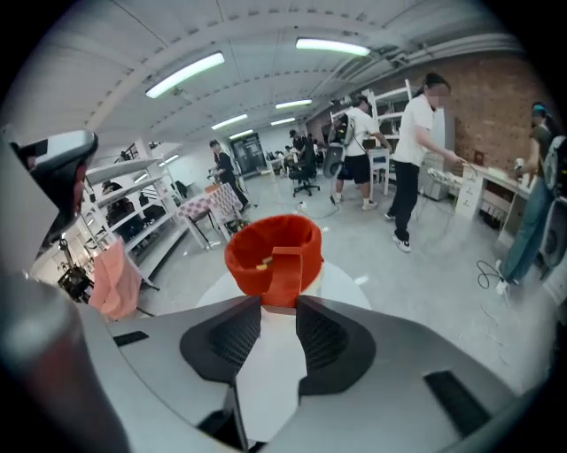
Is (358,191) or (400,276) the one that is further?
(358,191)

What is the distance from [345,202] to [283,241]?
2134mm

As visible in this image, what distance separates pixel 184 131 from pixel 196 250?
4006 mm

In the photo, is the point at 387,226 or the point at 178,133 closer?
the point at 387,226

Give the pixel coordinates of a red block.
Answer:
[283, 274]

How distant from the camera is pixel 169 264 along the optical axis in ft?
5.844

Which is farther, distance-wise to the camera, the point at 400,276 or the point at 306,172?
the point at 306,172

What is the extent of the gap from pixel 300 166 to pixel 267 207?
1.087 m

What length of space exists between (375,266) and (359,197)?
152.5cm

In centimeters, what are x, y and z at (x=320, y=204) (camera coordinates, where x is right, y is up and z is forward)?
(67.8, 41.3, 223.7)

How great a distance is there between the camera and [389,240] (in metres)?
1.201

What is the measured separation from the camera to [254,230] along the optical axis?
0.320m

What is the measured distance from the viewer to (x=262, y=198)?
10.691ft

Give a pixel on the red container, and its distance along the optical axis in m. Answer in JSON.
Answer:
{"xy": [244, 262], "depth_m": 0.303}

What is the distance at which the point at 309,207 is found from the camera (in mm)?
2251

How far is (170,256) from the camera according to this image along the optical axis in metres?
2.007

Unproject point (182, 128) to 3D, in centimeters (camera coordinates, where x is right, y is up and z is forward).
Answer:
(-293.3, 299.9, 289.5)

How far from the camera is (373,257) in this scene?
3.597 ft

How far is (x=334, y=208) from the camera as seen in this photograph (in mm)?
2020
